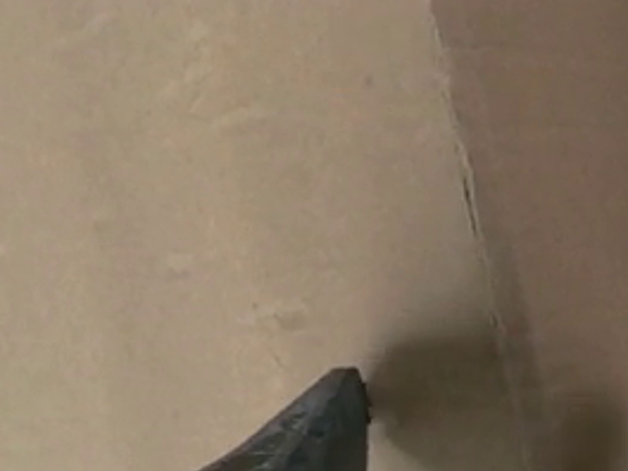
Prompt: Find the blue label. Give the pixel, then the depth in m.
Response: There isn't a blue label in this view.

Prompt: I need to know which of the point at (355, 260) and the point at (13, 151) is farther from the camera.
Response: the point at (13, 151)

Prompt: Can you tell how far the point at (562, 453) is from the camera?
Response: 0.134 m

